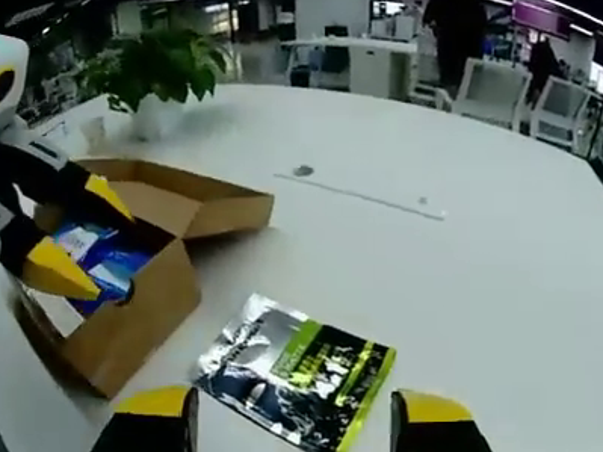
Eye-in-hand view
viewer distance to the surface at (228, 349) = 27.9 centimeters
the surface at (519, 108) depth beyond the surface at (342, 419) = 140.5 centimeters
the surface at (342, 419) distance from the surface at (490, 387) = 14.5 centimeters
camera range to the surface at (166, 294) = 27.9 centimeters
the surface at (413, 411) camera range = 7.7 centimeters
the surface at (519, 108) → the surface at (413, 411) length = 223.5 centimeters
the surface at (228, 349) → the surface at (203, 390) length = 4.7 centimeters
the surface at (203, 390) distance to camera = 24.6 centimeters
